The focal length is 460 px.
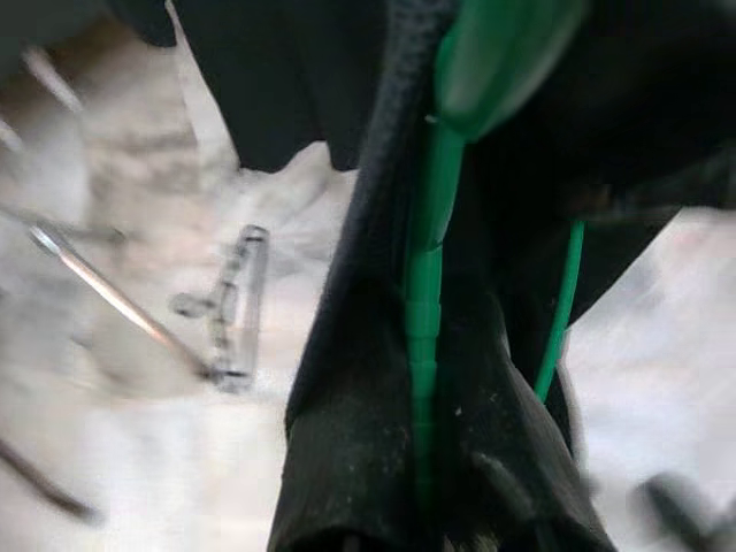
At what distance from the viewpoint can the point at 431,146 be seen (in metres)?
0.067

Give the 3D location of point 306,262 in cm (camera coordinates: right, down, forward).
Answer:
(-12.3, -3.4, 95.6)

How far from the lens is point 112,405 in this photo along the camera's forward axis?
35.53 inches

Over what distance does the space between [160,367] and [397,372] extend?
96.1cm

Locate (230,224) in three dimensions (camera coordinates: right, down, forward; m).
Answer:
(-0.302, -0.121, 1.029)

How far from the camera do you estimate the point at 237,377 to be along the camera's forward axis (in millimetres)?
886

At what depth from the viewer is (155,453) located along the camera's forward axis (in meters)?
0.858

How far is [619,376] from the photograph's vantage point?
2.543 feet

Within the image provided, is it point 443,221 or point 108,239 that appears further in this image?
point 108,239

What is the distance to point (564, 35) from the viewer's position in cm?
6.4

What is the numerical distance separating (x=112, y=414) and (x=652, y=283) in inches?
41.18

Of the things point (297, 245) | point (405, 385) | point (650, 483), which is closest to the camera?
point (405, 385)

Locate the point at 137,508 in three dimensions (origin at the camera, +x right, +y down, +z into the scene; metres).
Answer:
(-0.411, 0.413, 0.828)

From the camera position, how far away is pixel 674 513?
0.686 m

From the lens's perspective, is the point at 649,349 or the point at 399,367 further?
the point at 649,349

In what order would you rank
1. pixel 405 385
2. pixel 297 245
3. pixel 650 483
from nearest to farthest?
pixel 405 385
pixel 650 483
pixel 297 245

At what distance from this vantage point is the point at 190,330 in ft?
3.081

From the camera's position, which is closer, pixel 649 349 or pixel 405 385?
pixel 405 385

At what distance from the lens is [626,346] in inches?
31.24

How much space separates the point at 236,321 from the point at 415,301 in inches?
35.61

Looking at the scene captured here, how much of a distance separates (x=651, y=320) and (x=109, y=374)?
103.1cm

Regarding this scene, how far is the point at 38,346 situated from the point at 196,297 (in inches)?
14.15

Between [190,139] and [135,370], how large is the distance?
59.0 centimetres
